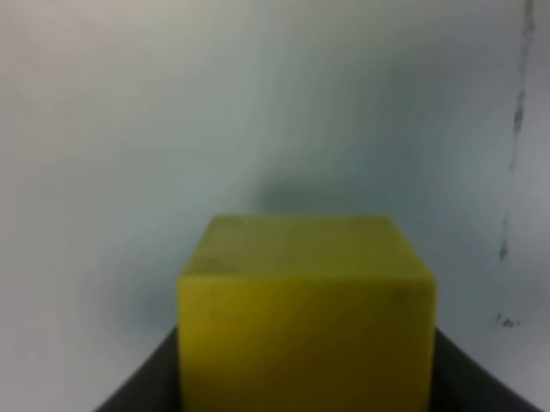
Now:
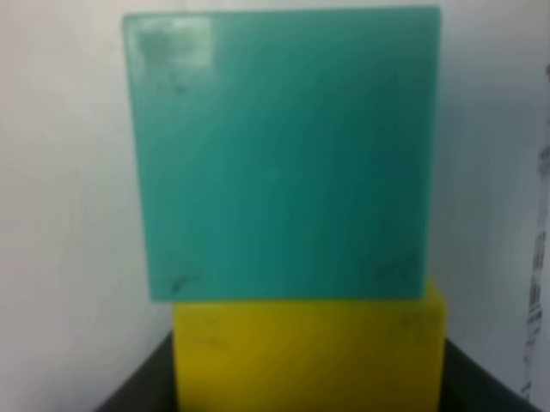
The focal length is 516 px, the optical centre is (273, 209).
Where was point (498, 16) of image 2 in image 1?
out of view
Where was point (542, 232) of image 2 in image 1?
out of view
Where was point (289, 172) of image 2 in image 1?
out of view
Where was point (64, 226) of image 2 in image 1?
out of view
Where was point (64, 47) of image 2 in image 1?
out of view
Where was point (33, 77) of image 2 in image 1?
out of view
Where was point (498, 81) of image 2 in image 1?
out of view
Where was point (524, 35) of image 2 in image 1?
out of view
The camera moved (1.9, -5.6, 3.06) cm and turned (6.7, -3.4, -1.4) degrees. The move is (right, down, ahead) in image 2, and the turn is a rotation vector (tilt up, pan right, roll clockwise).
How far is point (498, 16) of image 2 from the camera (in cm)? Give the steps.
Match in image 1: out of view, so can't triangulate
Estimated depth ≈ 10.3 cm
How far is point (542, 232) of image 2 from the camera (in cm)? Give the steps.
Match in image 1: out of view, so can't triangulate
Estimated depth ≈ 11.6 cm
